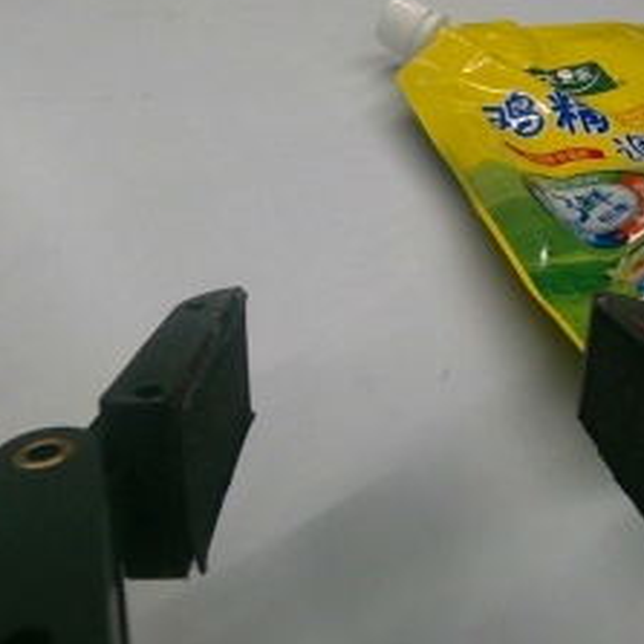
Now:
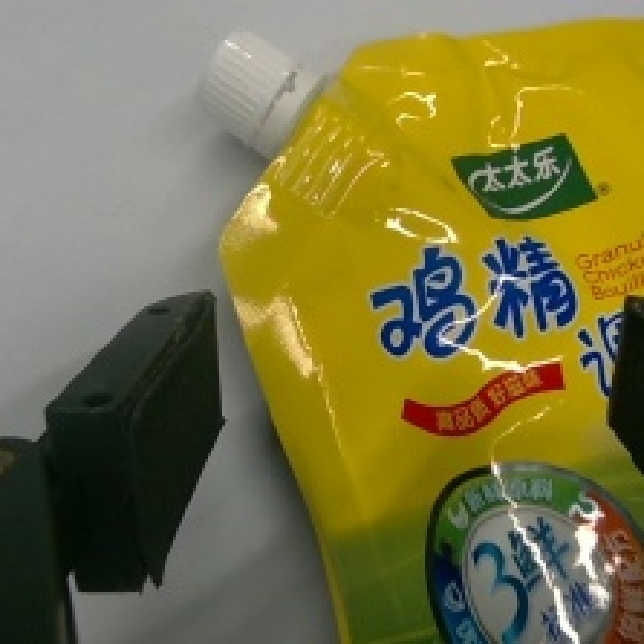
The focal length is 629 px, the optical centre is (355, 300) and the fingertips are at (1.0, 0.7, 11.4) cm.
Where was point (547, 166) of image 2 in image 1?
[584, 75]
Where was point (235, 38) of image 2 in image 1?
out of view
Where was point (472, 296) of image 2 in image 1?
[541, 114]
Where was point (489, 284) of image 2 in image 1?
[552, 109]
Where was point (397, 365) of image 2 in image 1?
[499, 133]
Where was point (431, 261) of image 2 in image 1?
[515, 98]
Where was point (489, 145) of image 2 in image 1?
[546, 66]
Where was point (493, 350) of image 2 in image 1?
[557, 137]
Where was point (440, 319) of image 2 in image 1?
[522, 121]
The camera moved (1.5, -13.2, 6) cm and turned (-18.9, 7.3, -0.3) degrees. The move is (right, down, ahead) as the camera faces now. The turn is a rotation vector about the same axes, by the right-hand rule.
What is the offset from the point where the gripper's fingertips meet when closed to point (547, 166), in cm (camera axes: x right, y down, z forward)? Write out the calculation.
Same point in image 1: (584, 75)
Lens distortion: small
With the camera's turn undone = (584, 75) rotated by (18.9, -7.3, 0.3) degrees = (534, -183)
Shift in y = -183 - 166 = -349 px
Pixels from centre = -183 - 300 = -483 px
Depth = (focal length * move down - pixels from centre * move ahead) / shift = (629 * (-13.2) - (-483) * 6) / (-349) = (-8302.8 - (-2898)) / (-349) = -5404.8 / (-349) = 15.5 cm
Right of the camera = (x - centre x) * depth / focal length = (547 - 355) * 15.5 / 629 = 4.7 cm
Down from the camera = (y - centre y) * depth / focal length = (166 - 300) * 15.5 / 629 = -3.3 cm
From the fingertips = (right, down, depth) - fingertips = (4.7, -3.3, 15.5) - (1.0, 0.7, 11.4) = (3.7, -4.0, 4.1) cm
Between the fingers? no
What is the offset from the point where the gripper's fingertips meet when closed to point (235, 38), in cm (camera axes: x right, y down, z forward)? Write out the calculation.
Same point in image 1: out of view, so can't triangulate
Depth by eye ≈ 12.9 cm
Right of the camera = (x - centre x) * depth / focal length = (235 - 355) * 12.9 / 629 = -2.5 cm
Down from the camera = (y - centre y) * depth / focal length = (38 - 300) * 12.9 / 629 = -5.4 cm
From the fingertips = (right, down, depth) - fingertips = (-2.5, -5.4, 12.9) - (1.0, 0.7, 11.4) = (-3.5, -6.1, 1.5) cm
Between the fingers? no
